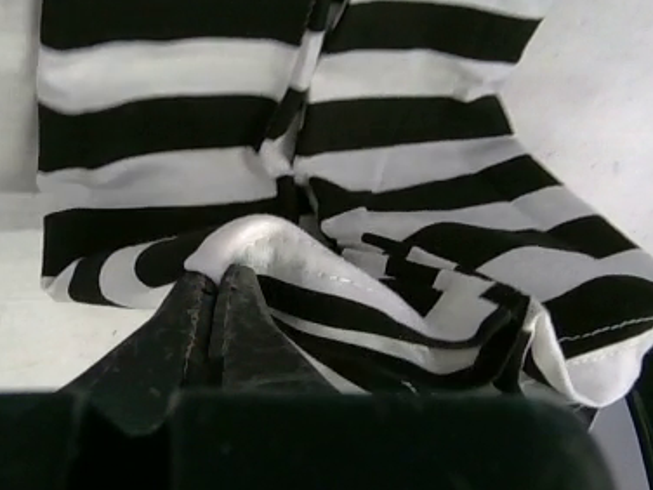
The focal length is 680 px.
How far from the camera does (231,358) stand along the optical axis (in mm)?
92

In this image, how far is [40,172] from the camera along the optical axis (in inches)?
7.71

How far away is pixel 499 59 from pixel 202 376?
8.99 inches

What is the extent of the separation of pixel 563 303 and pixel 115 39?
0.145 meters

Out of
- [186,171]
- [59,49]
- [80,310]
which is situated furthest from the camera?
[80,310]

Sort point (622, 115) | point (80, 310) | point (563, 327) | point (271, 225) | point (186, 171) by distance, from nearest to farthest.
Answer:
point (271, 225), point (563, 327), point (186, 171), point (80, 310), point (622, 115)

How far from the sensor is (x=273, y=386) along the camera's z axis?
0.084 metres

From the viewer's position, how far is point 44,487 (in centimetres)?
3.5

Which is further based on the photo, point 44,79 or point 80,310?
point 80,310

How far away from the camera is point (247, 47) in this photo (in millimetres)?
207

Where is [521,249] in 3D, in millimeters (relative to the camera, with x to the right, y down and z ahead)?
(61, 1, 224)

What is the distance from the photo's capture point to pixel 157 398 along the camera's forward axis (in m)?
0.077

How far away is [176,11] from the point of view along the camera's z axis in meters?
0.184

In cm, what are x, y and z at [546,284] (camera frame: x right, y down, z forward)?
(6.3, 1.1, 20.8)

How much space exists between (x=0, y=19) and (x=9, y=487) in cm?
16.2

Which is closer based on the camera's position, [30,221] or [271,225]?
[271,225]

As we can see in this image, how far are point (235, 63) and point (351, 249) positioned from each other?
2.76 inches

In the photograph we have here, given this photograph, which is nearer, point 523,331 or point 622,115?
point 523,331

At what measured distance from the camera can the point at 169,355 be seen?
3.63 inches

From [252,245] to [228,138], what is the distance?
92mm

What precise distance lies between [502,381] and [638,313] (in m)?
0.062

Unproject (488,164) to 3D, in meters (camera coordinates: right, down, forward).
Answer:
(0.063, -0.032, 0.274)

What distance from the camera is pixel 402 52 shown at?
9.80 inches
